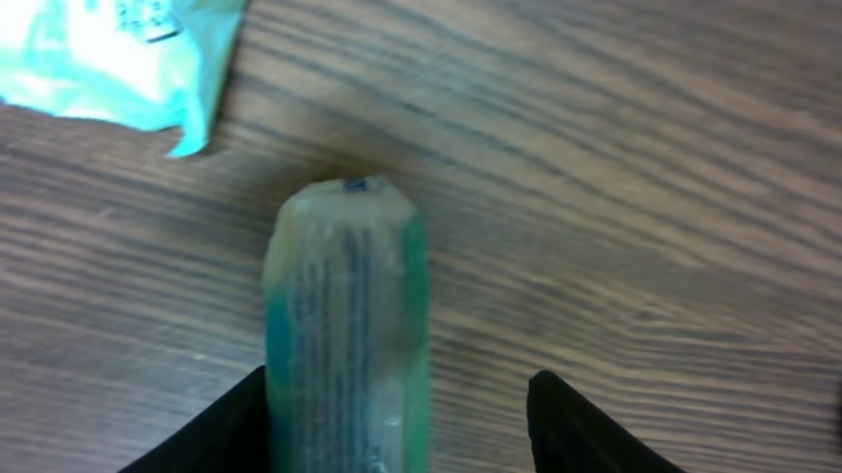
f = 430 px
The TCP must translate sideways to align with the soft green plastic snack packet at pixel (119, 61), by 6.1 cm to the left.
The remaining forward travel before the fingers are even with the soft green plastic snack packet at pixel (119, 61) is 2.2 cm.
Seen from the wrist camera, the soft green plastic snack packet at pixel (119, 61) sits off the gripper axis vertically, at 6.8 cm up.
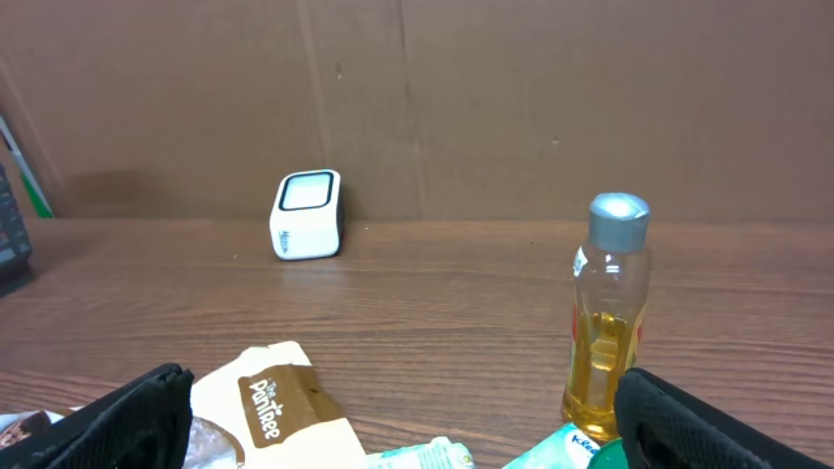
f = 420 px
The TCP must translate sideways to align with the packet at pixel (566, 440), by 9.2 cm to the right.
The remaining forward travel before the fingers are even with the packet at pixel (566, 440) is 10.7 cm.
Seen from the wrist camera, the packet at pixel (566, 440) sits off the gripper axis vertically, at 14.9 cm down.
